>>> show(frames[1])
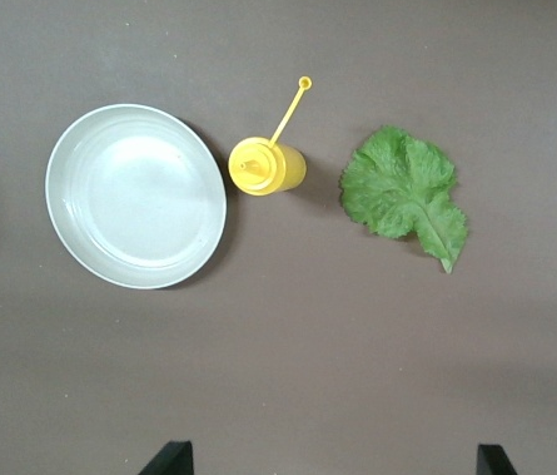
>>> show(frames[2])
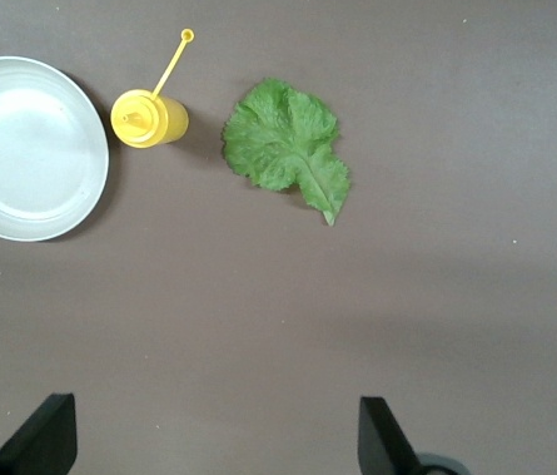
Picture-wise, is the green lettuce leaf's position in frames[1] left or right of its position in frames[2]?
right
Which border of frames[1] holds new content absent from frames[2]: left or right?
left
